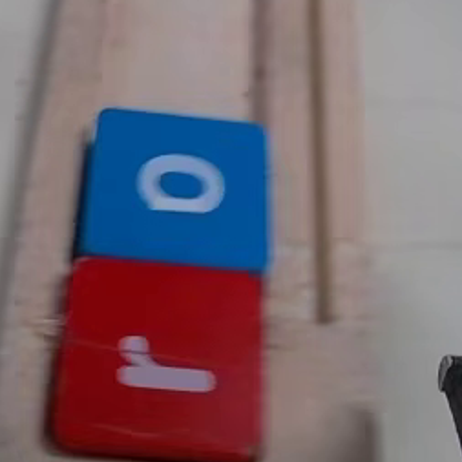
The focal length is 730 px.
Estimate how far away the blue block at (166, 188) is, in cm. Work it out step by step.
True size ~ 3.0 cm
Edges: (86, 180), (268, 199)
Size in pixels = sqrt((268 - 86)**2 + (199 - 180)**2) = 183 px
Depth = focal length * true size / size in pixels = 730 * 3.0 / 183 = 12.0 cm
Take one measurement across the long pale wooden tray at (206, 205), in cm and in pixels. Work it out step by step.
True size ~ 6.0 cm
Edges: (21, 205), (362, 205)
Size in pixels = 362 - 21 = 341 px
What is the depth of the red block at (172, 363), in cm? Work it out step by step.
True size ~ 3.0 cm
Edges: (60, 352), (260, 372)
Size in pixels = sqrt((260 - 60)**2 + (372 - 352)**2) = 201 px
Depth = focal length * true size / size in pixels = 730 * 3.0 / 201 = 10.9 cm
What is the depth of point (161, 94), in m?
0.134
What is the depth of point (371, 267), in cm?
12.3
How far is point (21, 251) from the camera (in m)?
0.120
